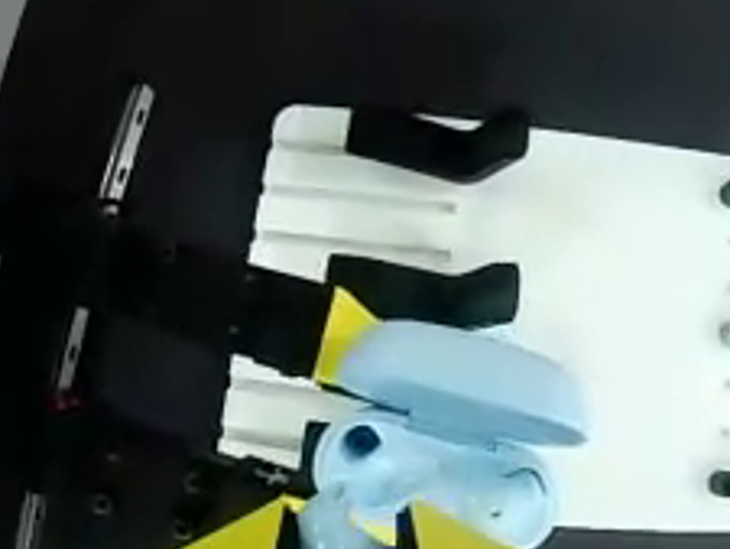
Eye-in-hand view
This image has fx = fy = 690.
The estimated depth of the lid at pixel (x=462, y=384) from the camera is 0.120 m.
